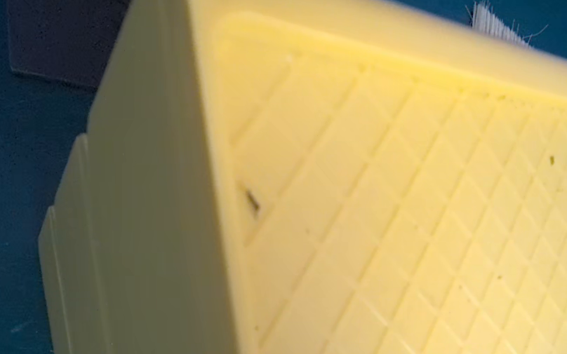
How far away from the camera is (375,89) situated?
88mm

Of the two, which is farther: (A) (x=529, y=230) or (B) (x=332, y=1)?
(A) (x=529, y=230)

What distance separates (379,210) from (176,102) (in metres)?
0.037

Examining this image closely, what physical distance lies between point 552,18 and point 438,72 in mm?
558

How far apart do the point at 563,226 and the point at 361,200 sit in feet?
0.209

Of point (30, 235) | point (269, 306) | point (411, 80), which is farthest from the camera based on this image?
point (30, 235)

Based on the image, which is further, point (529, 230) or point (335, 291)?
point (529, 230)

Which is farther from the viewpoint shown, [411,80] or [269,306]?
[411,80]

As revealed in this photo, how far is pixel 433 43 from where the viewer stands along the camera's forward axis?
93 mm

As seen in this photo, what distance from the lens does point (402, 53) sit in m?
0.089

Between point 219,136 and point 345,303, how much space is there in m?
0.032

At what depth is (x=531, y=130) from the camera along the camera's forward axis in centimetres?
11.0

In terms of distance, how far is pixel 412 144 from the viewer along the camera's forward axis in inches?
3.56

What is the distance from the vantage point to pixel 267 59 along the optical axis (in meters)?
0.078

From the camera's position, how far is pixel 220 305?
0.066 m

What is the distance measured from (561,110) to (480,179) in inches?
1.49

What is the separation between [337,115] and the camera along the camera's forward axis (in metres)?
0.083

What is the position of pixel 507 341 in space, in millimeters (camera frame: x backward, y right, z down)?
(-94, 49, 33)

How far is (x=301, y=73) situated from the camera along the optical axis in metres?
0.081

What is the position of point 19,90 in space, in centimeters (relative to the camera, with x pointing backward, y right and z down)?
(-27.1, -13.4, -3.8)

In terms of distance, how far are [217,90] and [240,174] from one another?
11 mm

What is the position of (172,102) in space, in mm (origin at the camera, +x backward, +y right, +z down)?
(-75, -16, -9)

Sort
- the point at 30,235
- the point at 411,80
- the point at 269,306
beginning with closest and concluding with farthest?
the point at 269,306 < the point at 411,80 < the point at 30,235
